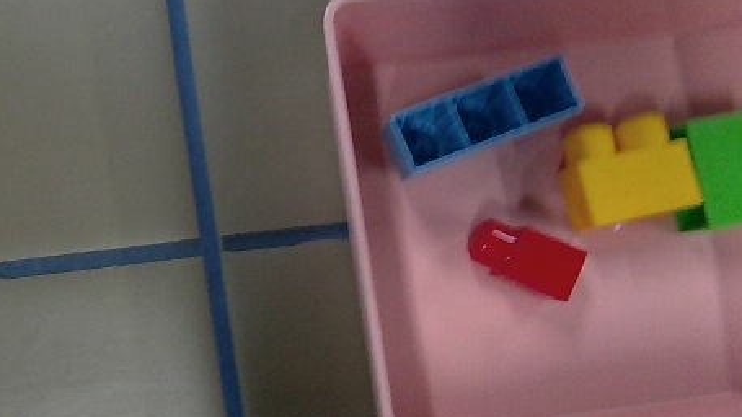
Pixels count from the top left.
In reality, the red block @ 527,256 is 0.030 metres wide.
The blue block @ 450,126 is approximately 0.034 metres in width.
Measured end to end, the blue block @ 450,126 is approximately 0.101 metres.
